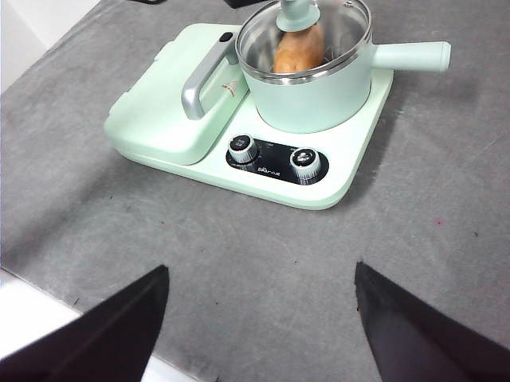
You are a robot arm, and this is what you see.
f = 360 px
Query: To approach the steamer @ <319, 100> from its side facing away from the gripper, should you come in from the left or right, in the camera's view?
Result: Right.
Query: Would at least one of these be false in the camera view: 'the steamer @ <319, 100> is left of the gripper', 'the gripper is right of the steamer @ <319, 100>'?
Result: Yes.
